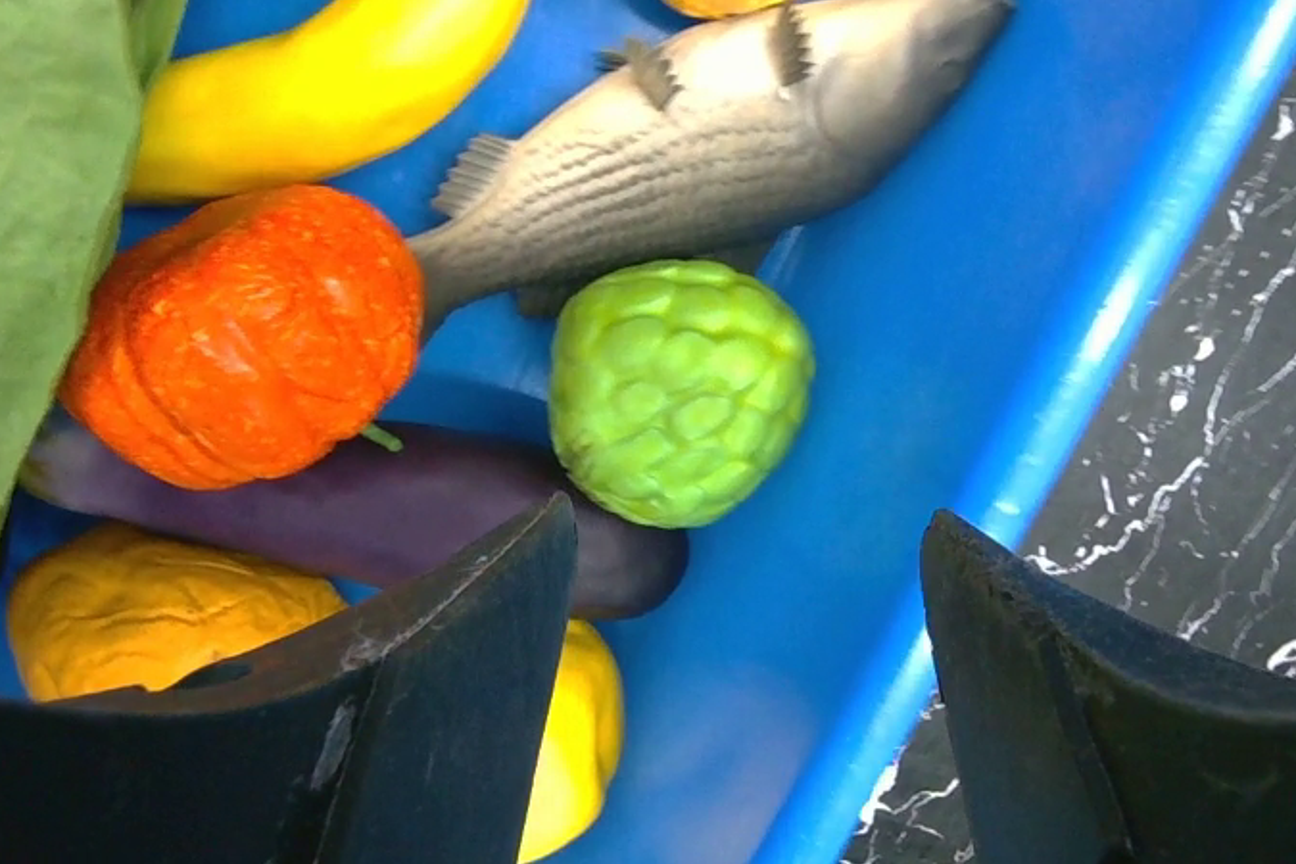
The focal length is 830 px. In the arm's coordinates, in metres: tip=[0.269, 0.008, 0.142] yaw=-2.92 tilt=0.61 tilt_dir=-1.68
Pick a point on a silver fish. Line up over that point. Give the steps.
Silver fish: at (744, 123)
Where the gripper would land: (699, 428)
Offset right in the picture ≈ 0.017 m
Offset up in the picture ≈ 0.070 m
Picture right, in the arm's axes = (cos(yaw), sin(yaw)) = (cos(-2.92), sin(-2.92)) = (-0.976, -0.220)
Picture up, in the arm's axes = (-sin(yaw), cos(yaw)) = (0.220, -0.976)
Move = offset right × picture right + offset up × picture up = 0.017 × (-0.976, -0.220) + 0.070 × (0.220, -0.976) = (-0.001, -0.072) m
New position = tip + move = (0.269, 0.008) + (-0.001, -0.072) = (0.268, -0.064) m
Length of the move = √((-0.001)² + (-0.072)²) = 0.072 m
Already lined up (within 0.02 m)? 0.072 ≥ 0.02, so no
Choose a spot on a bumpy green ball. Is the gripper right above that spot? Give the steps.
Bumpy green ball: at (682, 358)
Where the gripper would land: (699, 428)
Offset right in the picture ≈ -0.004 m
Offset up in the picture ≈ 0.016 m
Picture right, in the arm's axes = (cos(yaw), sin(yaw)) = (cos(-2.92), sin(-2.92)) = (-0.976, -0.220)
Picture up, in the arm's axes = (-sin(yaw), cos(yaw)) = (0.220, -0.976)
Move = offset right × picture right + offset up × picture up = -0.004 × (-0.976, -0.220) + 0.016 × (0.220, -0.976) = (0.007, -0.015) m
New position = tip + move = (0.269, 0.008) + (0.007, -0.015) = (0.276, -0.007) m
Length of the move = √(0.007² + (-0.015)²) = 0.017 m
Lined up (within 0.02 m)? 0.017 < 0.02, so yes
